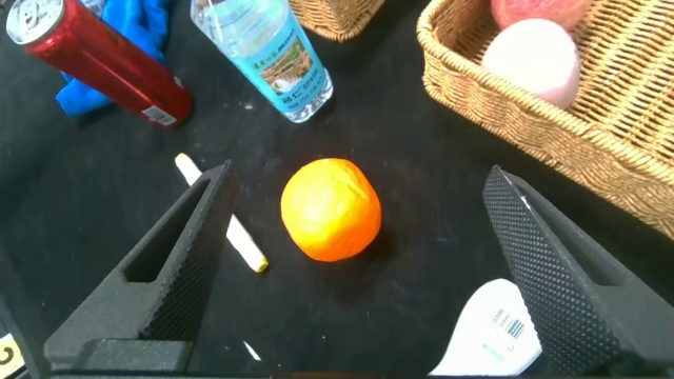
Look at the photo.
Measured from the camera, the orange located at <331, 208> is 22.6 centimeters away.
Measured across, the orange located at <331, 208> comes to 6.8 centimeters.
